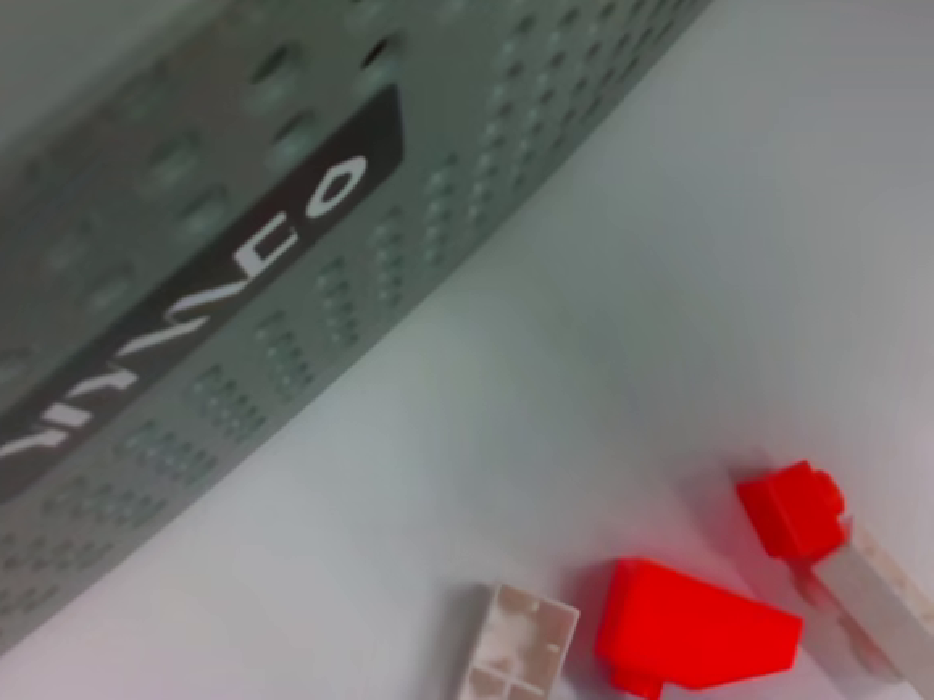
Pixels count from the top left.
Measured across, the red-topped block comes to two centimetres.
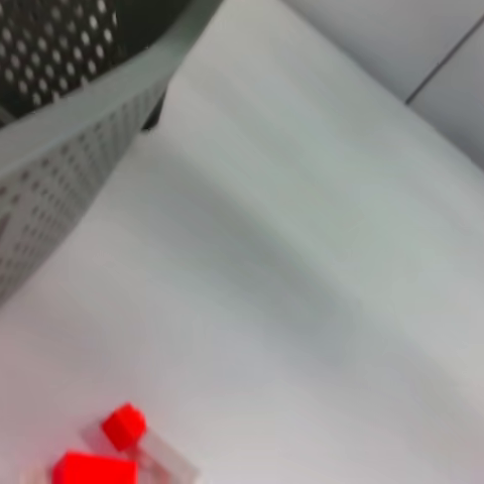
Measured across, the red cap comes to two centimetres.
